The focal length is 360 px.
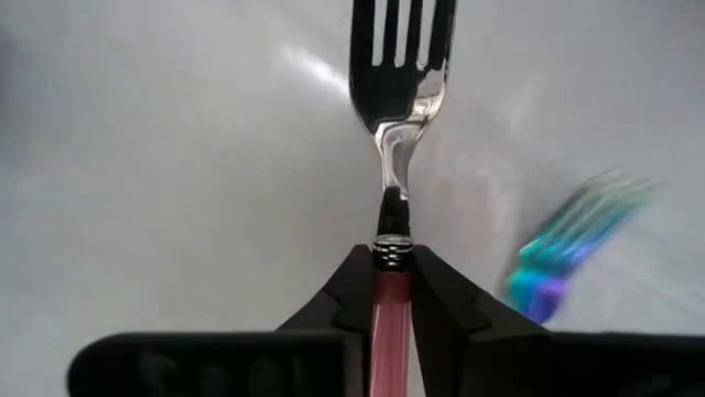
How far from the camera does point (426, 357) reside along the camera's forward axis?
83mm

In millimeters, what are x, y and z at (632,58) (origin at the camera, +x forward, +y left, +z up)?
(123, -95, 49)

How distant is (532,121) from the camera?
12.5cm

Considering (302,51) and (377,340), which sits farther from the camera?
(302,51)

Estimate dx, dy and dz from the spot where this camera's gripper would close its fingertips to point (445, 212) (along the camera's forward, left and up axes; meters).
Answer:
(0.019, -0.021, 0.015)

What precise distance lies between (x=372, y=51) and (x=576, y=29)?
0.245 feet

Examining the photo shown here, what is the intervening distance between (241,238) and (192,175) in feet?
0.098

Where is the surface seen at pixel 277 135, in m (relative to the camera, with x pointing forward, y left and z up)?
(0.129, 0.029, 0.024)

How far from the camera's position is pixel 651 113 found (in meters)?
0.124

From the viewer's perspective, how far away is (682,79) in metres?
0.123

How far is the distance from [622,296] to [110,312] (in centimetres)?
19.5

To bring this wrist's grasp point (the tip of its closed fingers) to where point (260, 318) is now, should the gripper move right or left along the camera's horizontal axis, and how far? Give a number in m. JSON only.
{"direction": "left", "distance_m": 0.048}

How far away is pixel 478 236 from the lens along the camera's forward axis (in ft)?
0.421

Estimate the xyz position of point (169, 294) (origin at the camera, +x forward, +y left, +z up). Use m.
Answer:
(0.139, 0.074, -0.036)

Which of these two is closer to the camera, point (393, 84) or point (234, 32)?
point (393, 84)

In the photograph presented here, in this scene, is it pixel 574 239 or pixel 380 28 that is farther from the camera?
pixel 574 239

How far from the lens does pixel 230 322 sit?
0.139 meters

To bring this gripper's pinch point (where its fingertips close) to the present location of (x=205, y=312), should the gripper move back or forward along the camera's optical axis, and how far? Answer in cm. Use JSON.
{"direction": "forward", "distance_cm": 3.0}

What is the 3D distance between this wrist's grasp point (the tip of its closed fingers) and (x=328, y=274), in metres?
0.033

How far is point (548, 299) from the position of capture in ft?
0.428

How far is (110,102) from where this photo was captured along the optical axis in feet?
0.430

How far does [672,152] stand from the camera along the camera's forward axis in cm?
12.5

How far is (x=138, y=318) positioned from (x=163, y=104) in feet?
0.275
